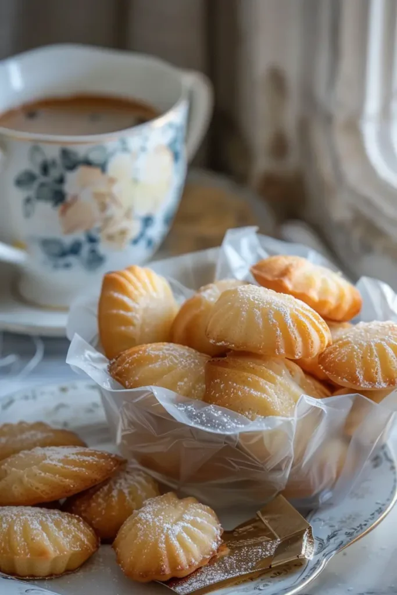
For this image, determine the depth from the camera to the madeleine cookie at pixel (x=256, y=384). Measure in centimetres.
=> 65.2
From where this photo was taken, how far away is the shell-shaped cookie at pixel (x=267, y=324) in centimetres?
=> 65.5
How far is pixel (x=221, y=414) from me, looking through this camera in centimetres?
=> 64.8
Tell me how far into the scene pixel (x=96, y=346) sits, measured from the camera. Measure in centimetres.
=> 72.6
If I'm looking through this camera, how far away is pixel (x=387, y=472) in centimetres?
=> 70.0
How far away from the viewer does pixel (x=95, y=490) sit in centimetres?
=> 67.7
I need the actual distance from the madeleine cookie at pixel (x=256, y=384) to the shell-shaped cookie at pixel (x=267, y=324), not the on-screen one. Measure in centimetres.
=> 3.1
